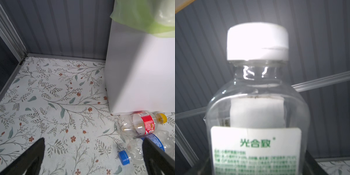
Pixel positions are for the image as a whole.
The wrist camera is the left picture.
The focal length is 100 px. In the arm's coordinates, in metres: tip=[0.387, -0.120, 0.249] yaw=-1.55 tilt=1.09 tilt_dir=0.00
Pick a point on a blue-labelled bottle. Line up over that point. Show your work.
Blue-labelled bottle: at (134, 149)
Where the gripper would land: (88, 157)
Offset right in the image ≈ 0.120 m
Offset up in the image ≈ 0.012 m
Image right, in the arm's axes = (cos(yaw), sin(yaw)) = (cos(-1.55), sin(-1.55)) = (0.021, -1.000)
Image up, in the arm's axes = (-sin(yaw), cos(yaw)) = (1.000, 0.021)
Move = offset right × image right + offset up × image up = 0.120 × (0.021, -1.000) + 0.012 × (1.000, 0.021) = (0.015, -0.120) m
Target = tip + move = (0.387, -0.120) + (0.015, -0.120) = (0.402, -0.240) m
Length of the move = √(0.015² + (-0.120)²) = 0.121 m
Lined up already (within 0.02 m)? 0.121 ≥ 0.02, so no
